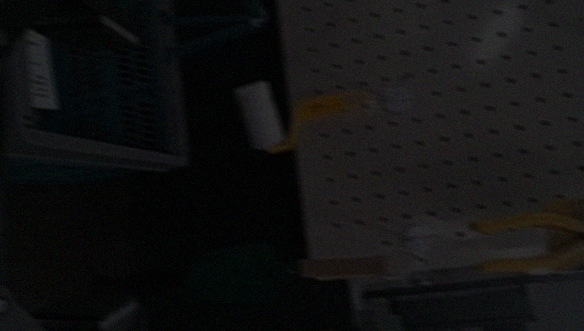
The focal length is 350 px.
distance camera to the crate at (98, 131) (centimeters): 41.5
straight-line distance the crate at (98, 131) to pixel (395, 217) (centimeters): 36.4
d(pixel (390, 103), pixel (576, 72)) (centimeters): 21.5
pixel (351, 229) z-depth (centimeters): 43.6
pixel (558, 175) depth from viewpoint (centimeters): 39.1
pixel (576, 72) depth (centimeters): 39.7
